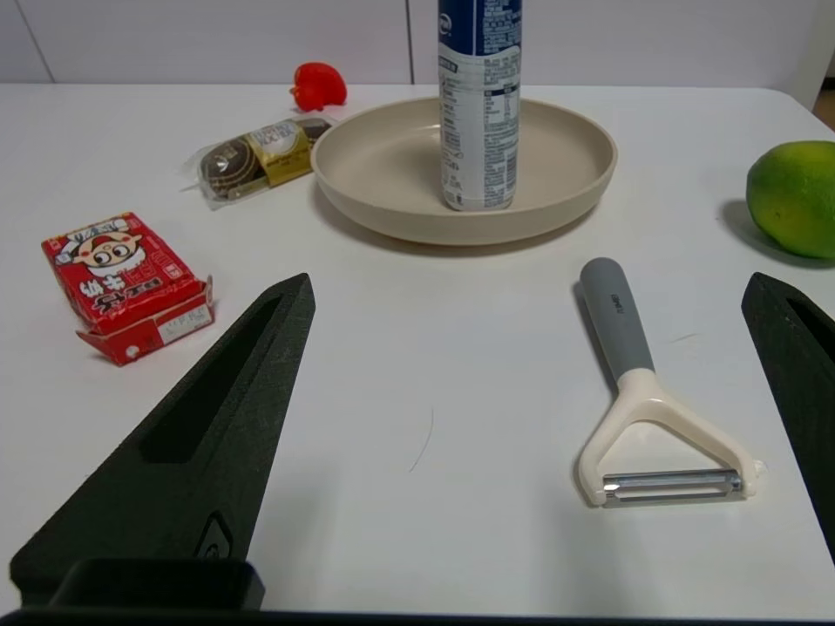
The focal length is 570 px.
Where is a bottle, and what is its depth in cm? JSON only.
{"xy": [475, 51], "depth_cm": 30.8}
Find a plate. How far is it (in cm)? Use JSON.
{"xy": [378, 153], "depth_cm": 44.7}
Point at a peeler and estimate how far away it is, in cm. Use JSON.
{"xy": [645, 402], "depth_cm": 23.4}
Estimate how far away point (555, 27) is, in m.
0.581
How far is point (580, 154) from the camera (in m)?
0.429
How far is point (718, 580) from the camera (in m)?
0.191
